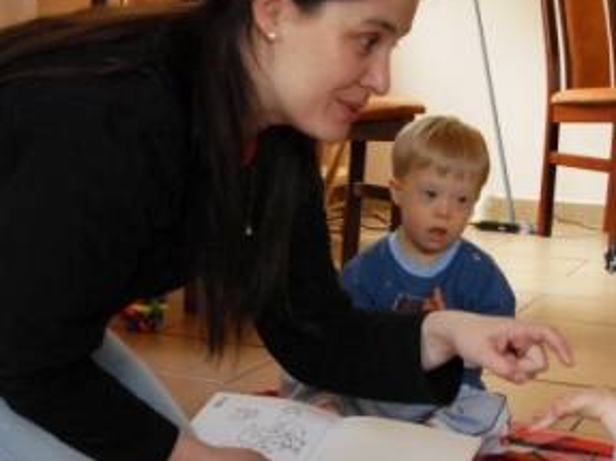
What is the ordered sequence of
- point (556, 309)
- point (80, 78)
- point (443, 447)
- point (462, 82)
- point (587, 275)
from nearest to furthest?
point (80, 78) → point (443, 447) → point (556, 309) → point (587, 275) → point (462, 82)

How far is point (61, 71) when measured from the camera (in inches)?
41.9

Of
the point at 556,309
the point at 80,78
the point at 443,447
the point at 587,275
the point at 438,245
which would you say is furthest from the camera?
the point at 587,275

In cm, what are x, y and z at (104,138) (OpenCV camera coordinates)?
(-18, -8, 102)

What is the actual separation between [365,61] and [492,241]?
2946 mm

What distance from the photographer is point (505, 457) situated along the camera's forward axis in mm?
1577

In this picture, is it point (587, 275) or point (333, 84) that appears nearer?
point (333, 84)

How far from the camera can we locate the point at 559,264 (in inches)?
138

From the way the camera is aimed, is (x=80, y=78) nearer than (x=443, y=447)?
Yes

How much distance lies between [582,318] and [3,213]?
6.30 feet

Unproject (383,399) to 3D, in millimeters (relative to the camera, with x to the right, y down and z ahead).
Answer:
(89, 201, 1358)

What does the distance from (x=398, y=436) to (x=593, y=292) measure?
5.67 feet

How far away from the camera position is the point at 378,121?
2764mm

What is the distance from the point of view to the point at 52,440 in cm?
114

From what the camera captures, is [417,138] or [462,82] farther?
[462,82]

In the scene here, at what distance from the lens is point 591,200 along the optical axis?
177 inches

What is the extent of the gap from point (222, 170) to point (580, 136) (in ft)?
11.6

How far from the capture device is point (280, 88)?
113cm

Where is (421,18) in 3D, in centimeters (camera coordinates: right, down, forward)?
(45, -84, 462)

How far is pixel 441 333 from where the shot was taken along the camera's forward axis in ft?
4.29

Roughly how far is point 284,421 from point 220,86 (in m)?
0.54

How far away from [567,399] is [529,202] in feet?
11.9

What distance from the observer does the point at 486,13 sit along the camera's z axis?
4571 millimetres
